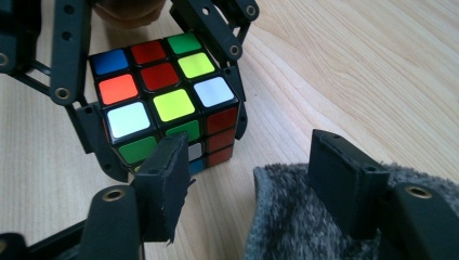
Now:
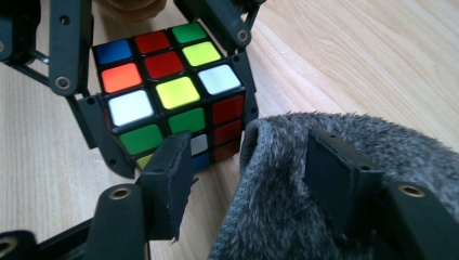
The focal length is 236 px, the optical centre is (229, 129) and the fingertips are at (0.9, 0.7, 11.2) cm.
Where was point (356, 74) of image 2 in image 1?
[377, 110]
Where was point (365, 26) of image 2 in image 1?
[381, 58]
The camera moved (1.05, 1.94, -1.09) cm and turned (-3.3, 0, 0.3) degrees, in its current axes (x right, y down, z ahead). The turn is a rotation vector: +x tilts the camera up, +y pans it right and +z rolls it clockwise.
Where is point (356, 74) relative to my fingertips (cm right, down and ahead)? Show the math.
In image 1: (377, 110)
Lens distortion: small
With the camera's turn undone = (377, 110) rotated by (3.3, 0, -0.3) degrees = (378, 95)
Parallax in x = 378 − 356 = 22 px
Pixels from centre = 378 − 229 = 149 px
Depth = (focal length × move right − pixels from centre × move ahead) / parallax = (236 × 1.05 − 149 × (-1.09)) / 22 = (247.8 − (-162.41)) / 22 = 410.21 / 22 = 18.6 cm
Right of the camera = (x − centre x) × depth / focal length = (356 − 229) × 18.6 / 236 = 10.0 cm
Down from the camera = (y − centre y) × depth / focal length = (74 − 129) × 18.6 / 236 = -4.3 cm
Offset = (right, down, depth) − fingertips = (10.0, -4.3, 18.6) − (0.9, 0.7, 11.2) = (9.1, -5.0, 7.4) cm
Between the fingers? no
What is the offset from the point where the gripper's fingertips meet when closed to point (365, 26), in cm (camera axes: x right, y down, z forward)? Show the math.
In image 1: (381, 58)
Lens distortion: small
With the camera's turn undone = (381, 58) rotated by (3.3, 0, -0.3) degrees = (384, 42)
Parallax in x = 384 − 365 = 19 px
Pixels from centre = 384 − 229 = 155 px
Depth = (focal length × move right − pixels from centre × move ahead) / parallax = (236 × 1.05 − 155 × (-1.09)) / 19 = (247.8 − (-168.95)) / 19 = 416.75 / 19 = 21.9 cm
Right of the camera ≈ 12.8 cm
Down from the camera ≈ -9.7 cm
Offset = (right, down, depth) − fingertips = (12.8, -9.7, 21.9) − (0.9, 0.7, 11.2) = (11.9, -10.4, 10.7) cm
Between the fingers? no
